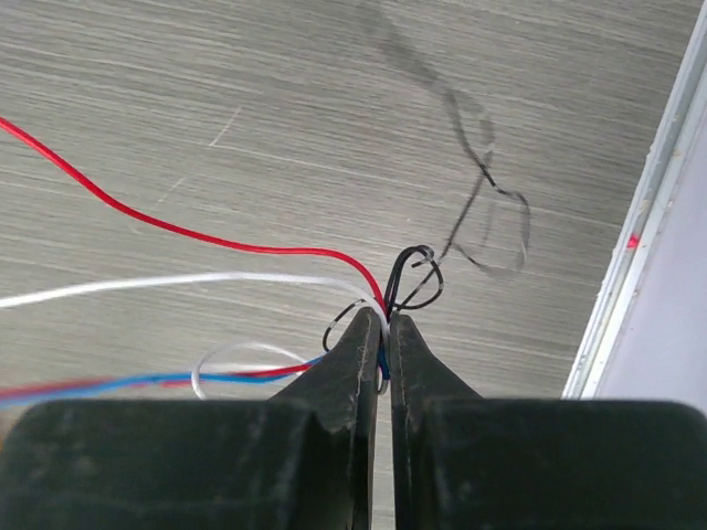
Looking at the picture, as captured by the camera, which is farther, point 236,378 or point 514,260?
point 236,378

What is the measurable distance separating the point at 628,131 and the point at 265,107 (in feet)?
0.67

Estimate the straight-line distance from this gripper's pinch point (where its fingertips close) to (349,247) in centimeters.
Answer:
13.9

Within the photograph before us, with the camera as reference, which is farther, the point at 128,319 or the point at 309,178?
the point at 128,319

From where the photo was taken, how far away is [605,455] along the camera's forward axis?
3.1 centimetres

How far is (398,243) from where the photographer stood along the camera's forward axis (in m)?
0.28

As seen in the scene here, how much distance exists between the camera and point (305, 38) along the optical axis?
25.5 centimetres

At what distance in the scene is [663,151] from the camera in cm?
26.1

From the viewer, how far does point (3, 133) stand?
0.28 meters

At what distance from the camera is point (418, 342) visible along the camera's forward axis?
11.4 cm

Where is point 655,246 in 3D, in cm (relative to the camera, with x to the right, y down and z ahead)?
(18.9, -1.1, 28.2)

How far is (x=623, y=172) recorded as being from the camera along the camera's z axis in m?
0.27

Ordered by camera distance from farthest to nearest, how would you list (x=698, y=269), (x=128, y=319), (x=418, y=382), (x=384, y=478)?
1. (x=384, y=478)
2. (x=128, y=319)
3. (x=698, y=269)
4. (x=418, y=382)

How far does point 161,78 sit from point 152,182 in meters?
0.06

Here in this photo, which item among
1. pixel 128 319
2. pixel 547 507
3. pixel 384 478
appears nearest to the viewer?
pixel 547 507

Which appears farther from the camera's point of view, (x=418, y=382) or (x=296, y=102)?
(x=296, y=102)

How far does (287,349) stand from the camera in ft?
1.00

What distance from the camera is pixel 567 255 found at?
280 mm

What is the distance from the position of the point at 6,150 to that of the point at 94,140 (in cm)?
4.9

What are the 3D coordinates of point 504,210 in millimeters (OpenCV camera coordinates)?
(89, -32, 274)

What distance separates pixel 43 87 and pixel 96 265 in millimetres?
100

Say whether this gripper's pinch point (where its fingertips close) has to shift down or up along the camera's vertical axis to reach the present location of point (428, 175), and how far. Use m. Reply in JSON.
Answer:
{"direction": "up", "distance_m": 0.069}

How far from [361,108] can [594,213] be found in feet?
0.49

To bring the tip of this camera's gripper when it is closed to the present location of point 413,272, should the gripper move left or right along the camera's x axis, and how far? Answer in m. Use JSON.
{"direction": "right", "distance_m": 0.027}

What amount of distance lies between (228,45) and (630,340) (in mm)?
302

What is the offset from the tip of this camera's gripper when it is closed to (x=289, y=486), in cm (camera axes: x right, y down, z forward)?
(-1.4, -0.2, -11.6)

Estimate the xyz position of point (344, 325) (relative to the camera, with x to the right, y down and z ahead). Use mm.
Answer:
(-5, 37, 299)
